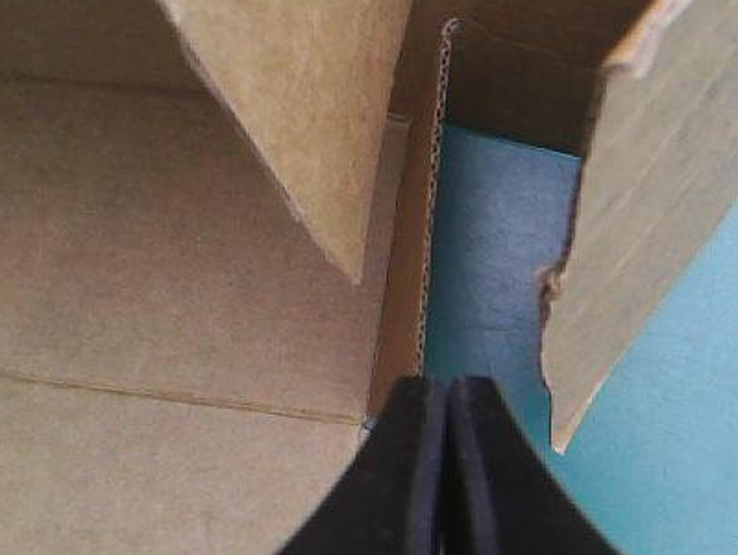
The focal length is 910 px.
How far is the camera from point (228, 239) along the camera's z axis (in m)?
0.292

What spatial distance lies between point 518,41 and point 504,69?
0.055 feet

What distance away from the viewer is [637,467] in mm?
272

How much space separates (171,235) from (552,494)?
0.223 meters

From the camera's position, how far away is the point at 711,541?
0.874ft

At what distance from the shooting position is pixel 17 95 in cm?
30.9

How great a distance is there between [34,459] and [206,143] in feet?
0.359

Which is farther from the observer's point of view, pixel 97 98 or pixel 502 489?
pixel 97 98

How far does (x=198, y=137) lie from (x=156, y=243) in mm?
37

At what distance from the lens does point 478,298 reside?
284 millimetres

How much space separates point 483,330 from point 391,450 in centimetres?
18.7

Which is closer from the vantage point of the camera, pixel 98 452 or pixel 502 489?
pixel 502 489

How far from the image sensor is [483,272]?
285 millimetres

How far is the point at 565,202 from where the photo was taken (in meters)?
0.285

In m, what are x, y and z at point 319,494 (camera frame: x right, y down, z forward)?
(-0.014, 0.064, 0.277)

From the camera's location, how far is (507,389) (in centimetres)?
27.9

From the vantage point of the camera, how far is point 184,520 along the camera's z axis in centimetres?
28.3

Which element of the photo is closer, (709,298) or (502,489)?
(502,489)

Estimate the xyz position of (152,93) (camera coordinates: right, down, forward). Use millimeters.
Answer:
(-71, -61, 302)

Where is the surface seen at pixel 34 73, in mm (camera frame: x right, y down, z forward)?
(-108, -67, 303)

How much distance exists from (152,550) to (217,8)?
20.3 centimetres
